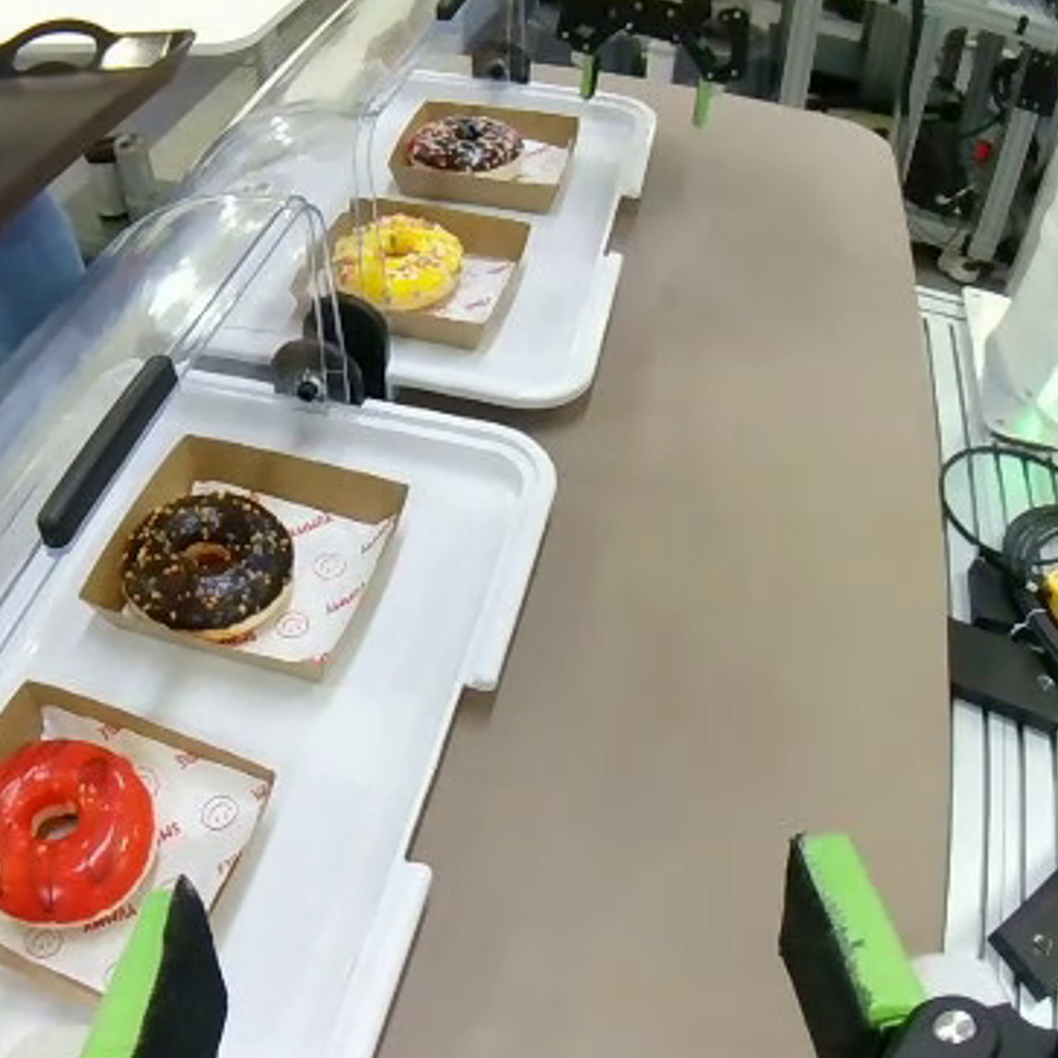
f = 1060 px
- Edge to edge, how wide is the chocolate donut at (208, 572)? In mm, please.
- I'd put it at 90 mm.
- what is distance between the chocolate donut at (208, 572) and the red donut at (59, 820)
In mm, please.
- 152 mm
